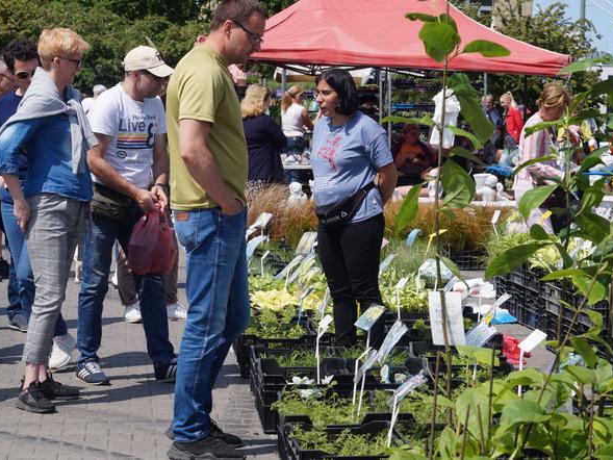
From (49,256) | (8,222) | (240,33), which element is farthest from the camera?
(8,222)

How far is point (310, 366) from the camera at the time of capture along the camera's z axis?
618 cm

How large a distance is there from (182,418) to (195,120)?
136 cm

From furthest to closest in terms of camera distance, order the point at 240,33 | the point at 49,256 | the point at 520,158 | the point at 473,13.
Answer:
the point at 473,13, the point at 520,158, the point at 49,256, the point at 240,33

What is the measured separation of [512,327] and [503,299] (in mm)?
2845

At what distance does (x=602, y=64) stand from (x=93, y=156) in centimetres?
356

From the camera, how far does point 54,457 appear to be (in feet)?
16.3

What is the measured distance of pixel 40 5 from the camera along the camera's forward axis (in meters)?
48.2

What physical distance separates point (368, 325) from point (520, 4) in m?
25.8

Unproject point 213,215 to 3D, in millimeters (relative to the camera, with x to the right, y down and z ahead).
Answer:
(-404, -61, 4625)

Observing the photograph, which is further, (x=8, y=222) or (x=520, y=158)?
(x=520, y=158)

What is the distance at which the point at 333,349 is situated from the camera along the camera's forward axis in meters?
6.45

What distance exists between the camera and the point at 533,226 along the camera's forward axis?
3092 mm

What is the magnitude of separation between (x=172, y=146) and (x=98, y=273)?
174 centimetres

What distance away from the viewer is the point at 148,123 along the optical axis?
6304 mm

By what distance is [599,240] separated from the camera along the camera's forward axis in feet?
10.4

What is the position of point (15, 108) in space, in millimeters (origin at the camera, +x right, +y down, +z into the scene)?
(-2114, -880, 7686)

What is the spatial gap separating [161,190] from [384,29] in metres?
8.36

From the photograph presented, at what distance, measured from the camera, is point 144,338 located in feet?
25.4

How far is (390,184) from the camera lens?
635 centimetres

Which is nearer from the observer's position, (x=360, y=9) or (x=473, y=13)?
(x=360, y=9)

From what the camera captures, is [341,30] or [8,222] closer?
[8,222]

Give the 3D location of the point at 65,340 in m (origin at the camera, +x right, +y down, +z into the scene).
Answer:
(-1.49, 0.68, 6.53)
